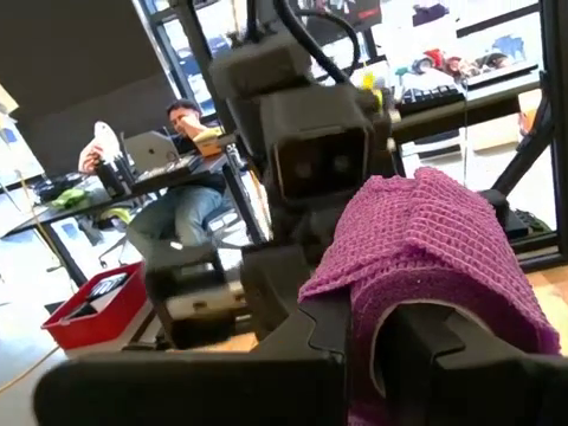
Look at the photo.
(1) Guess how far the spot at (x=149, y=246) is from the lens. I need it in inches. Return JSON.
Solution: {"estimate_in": 99.9}
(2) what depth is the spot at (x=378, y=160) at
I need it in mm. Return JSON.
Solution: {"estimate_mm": 195}
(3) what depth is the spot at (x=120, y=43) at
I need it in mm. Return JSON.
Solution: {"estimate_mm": 3053}
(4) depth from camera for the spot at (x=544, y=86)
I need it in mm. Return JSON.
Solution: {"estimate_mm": 464}
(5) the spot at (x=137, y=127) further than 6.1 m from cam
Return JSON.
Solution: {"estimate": false}
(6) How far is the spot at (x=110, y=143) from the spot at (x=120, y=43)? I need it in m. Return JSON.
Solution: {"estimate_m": 0.795}
